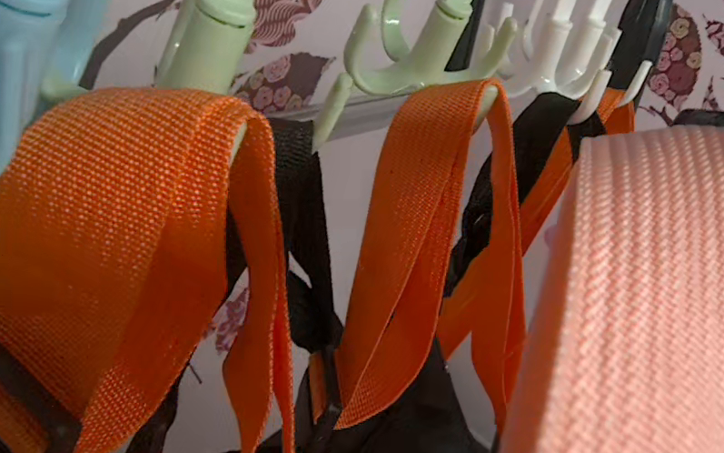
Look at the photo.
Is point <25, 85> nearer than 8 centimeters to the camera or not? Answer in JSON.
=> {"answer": false}
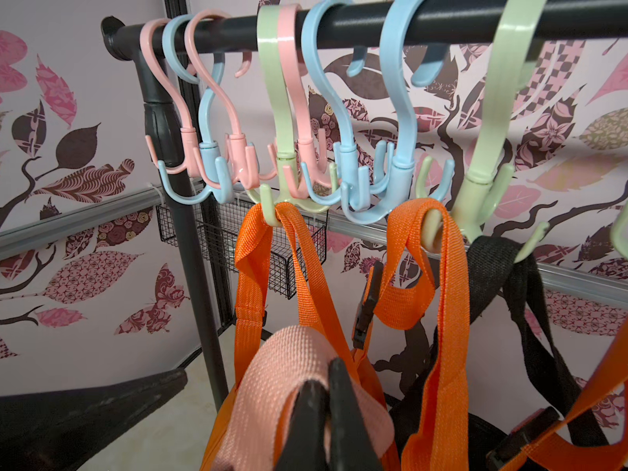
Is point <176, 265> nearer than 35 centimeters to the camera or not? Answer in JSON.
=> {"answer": false}
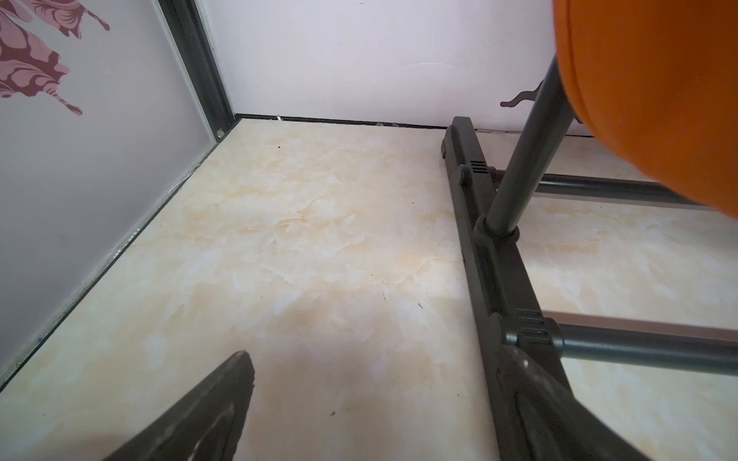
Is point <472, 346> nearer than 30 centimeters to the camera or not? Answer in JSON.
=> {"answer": true}
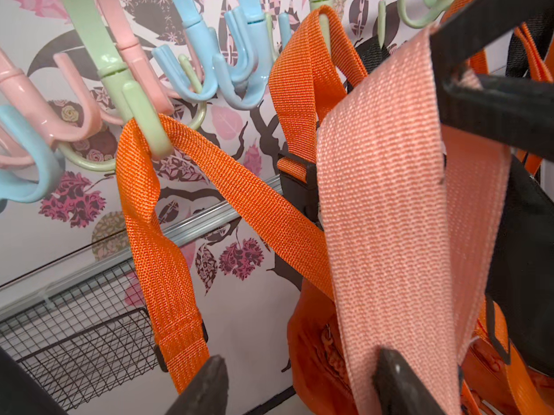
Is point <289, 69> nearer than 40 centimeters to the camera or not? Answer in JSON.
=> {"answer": true}
